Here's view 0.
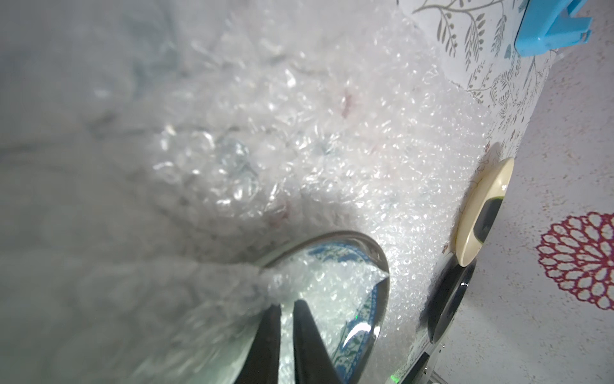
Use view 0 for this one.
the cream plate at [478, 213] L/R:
right
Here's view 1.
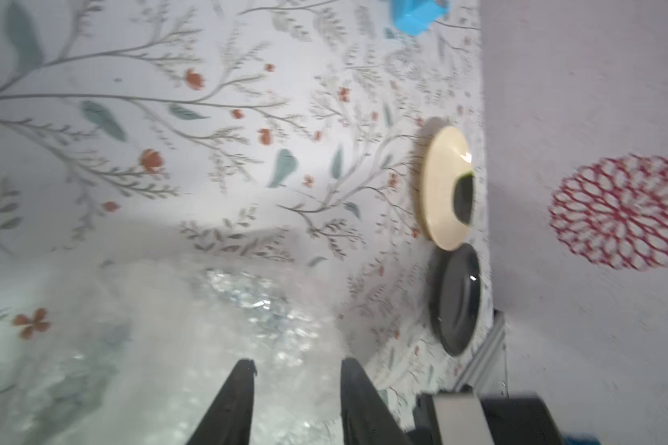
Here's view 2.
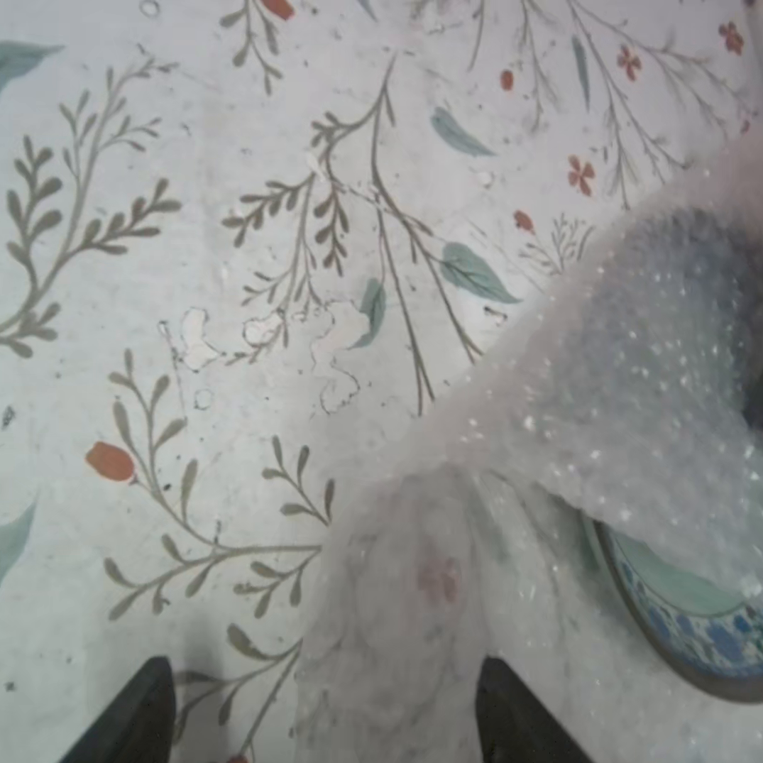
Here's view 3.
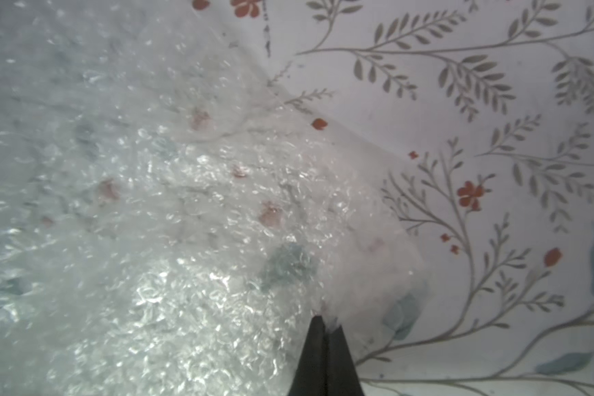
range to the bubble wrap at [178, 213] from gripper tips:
0.086m
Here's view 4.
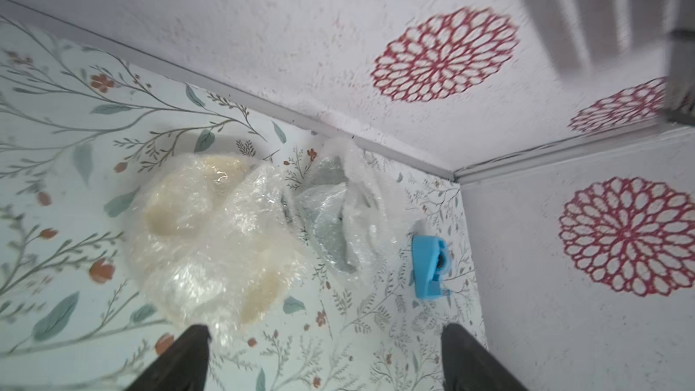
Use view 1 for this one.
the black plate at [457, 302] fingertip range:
0.405m
